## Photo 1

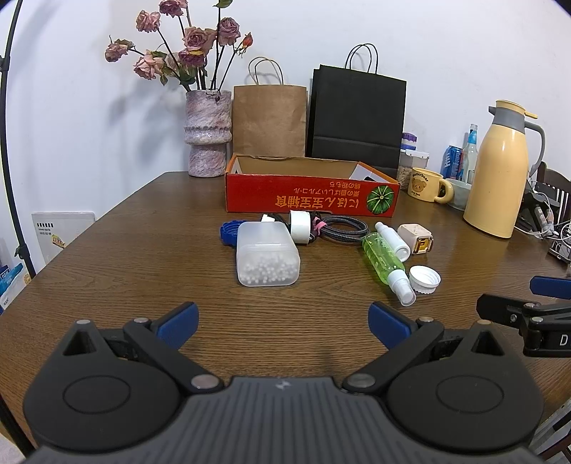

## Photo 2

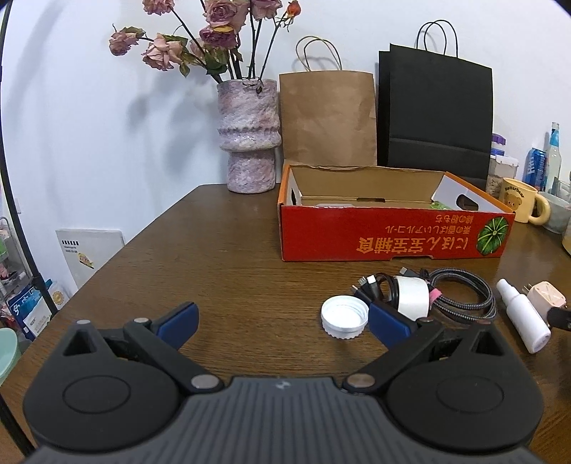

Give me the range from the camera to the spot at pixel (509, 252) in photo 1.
0.405 m
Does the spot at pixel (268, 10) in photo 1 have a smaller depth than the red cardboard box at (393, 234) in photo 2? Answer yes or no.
No
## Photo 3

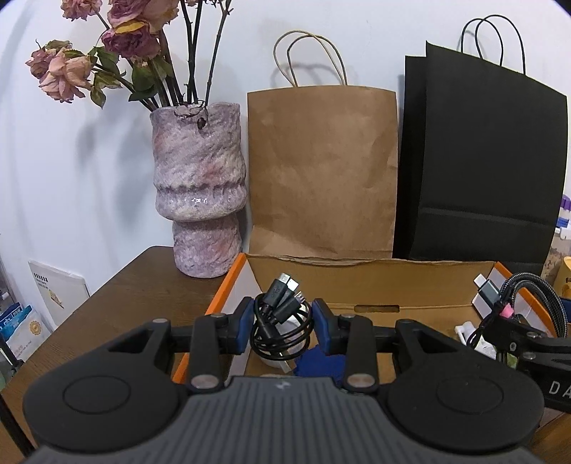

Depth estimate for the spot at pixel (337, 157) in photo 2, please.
0.544 m
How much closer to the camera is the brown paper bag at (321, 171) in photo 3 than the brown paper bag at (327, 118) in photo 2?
0.183 m
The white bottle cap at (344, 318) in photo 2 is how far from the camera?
0.210 m
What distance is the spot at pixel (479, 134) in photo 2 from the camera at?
0.432 m
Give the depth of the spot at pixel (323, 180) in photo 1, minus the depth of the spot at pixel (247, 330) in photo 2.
0.241 m
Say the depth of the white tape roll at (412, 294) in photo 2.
0.188 m
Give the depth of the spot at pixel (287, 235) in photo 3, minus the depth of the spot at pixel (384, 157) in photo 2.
-0.130 m
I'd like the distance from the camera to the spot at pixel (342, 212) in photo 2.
0.280 m
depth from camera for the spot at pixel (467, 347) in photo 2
0.067 m
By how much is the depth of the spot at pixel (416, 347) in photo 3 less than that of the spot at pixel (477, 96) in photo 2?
0.323 m
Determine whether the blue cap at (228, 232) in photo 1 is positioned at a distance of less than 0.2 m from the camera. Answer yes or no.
No
